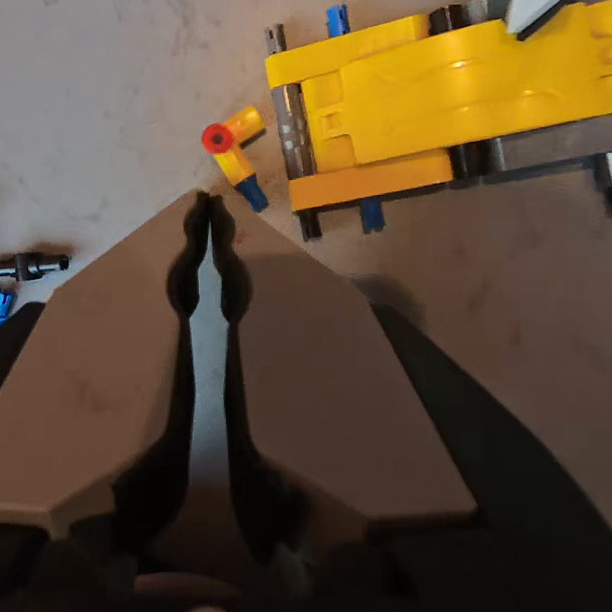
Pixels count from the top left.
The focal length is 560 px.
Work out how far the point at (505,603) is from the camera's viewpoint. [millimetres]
64mm
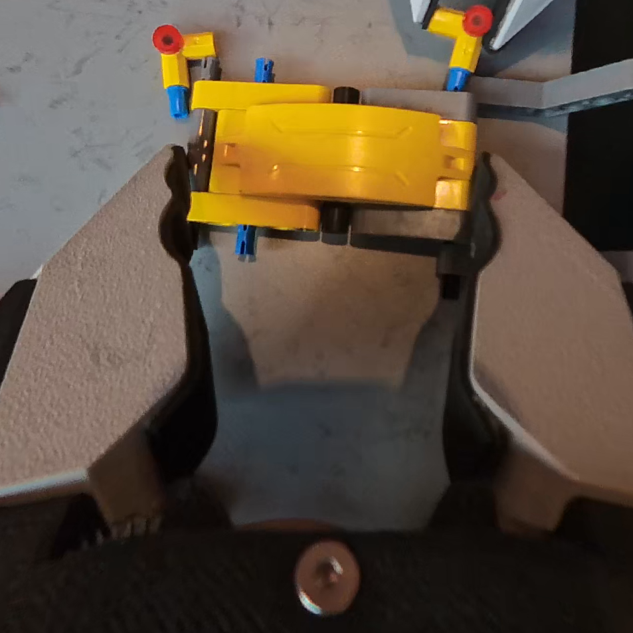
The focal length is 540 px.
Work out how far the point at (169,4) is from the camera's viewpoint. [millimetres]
147mm
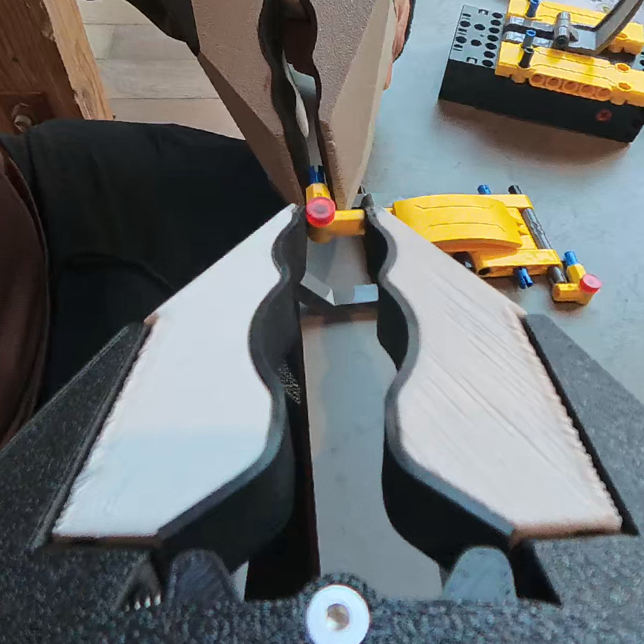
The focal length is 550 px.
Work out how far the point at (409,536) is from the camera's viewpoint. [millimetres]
79mm
